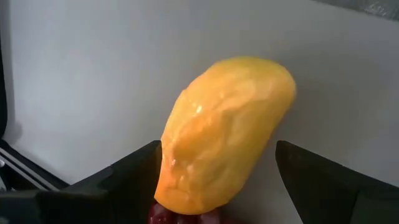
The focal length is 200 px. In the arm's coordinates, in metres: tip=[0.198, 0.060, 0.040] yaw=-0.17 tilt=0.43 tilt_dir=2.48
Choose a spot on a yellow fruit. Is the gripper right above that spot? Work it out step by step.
Yellow fruit: pixel (225, 135)
Going straight down, the gripper lands at: (219, 149)
Error right in the picture ≈ 0.005 m
Error up in the picture ≈ 0.010 m
Picture right, in the arm's axes = (cos(yaw), sin(yaw)) = (cos(-0.17), sin(-0.17)) = (0.986, -0.169)
Picture up, in the arm's axes = (-sin(yaw), cos(yaw)) = (0.169, 0.986)
Move = error right × picture right + error up × picture up = 0.005 × (0.986, -0.169) + 0.010 × (0.169, 0.986) = (0.007, 0.009) m
Target = tip + move = (0.198, 0.060) + (0.007, 0.009) = (0.205, 0.069) m
Distance to move = √(0.007² + 0.009²) = 0.011 m
Lined up (within 0.02 m)? 0.011 < 0.02, so yes
